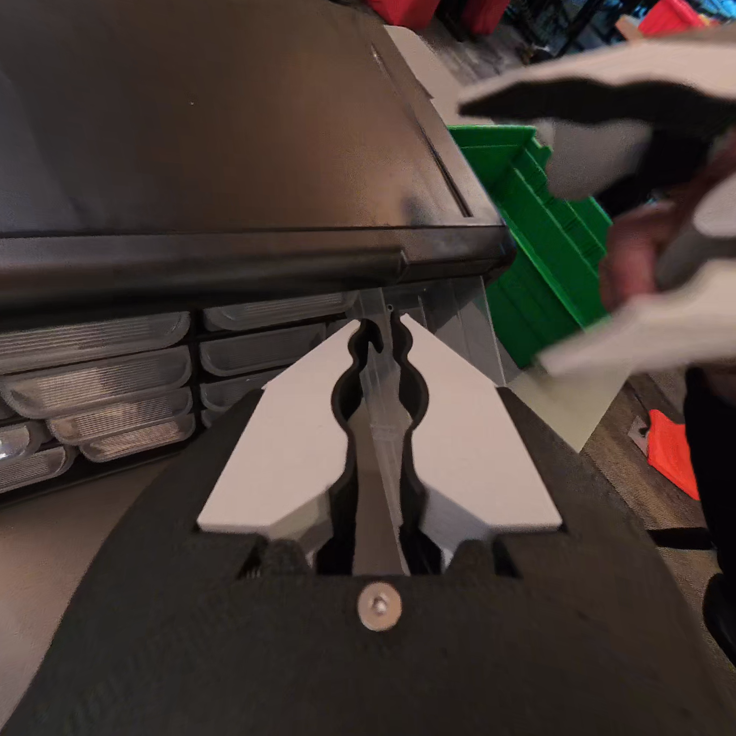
[request] Work out how far the spot at (336, 268) is from the camera's viewpoint. Give it in centimetres. Roughly is fine. Number only.
[reply] 11
[request] How far does the spot at (606, 337) lie from the point of view of this shot in centimetres? Roughly is fine. Number only.
[reply] 9
[request] distance from camera to the spot at (251, 454) in centimetres? Roughly is fine. Number only.
[reply] 8
[request] For the log: distance between the spot at (670, 430) and the spot at (9, 582) in centimetres? Roughly is fine. Number only.
[reply] 205
[request] distance camera the spot at (9, 582)
Give it in centimetres. Roughly is fine. Number only.
[reply] 21
[request] Distance of the spot at (606, 337) relative to the spot at (552, 435) in centimetres? Roughly is fine. Number only.
[reply] 3
